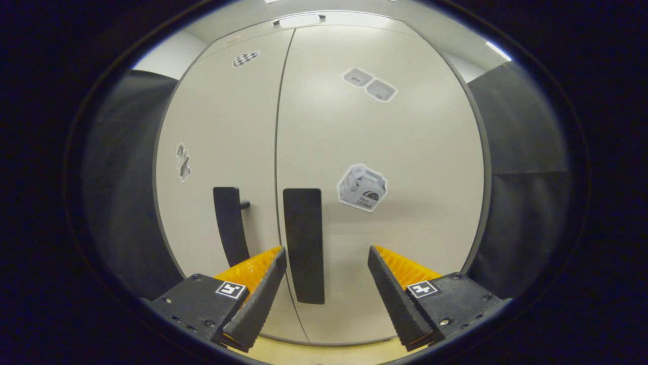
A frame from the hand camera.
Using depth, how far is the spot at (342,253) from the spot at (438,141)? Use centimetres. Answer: 17.4cm
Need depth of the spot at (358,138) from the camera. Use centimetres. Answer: 14.7cm
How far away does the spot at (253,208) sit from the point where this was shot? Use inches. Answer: 6.3in
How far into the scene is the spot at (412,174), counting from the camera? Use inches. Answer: 5.8in
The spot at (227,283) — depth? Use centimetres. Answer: 6.4cm
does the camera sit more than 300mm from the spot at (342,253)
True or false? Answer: False
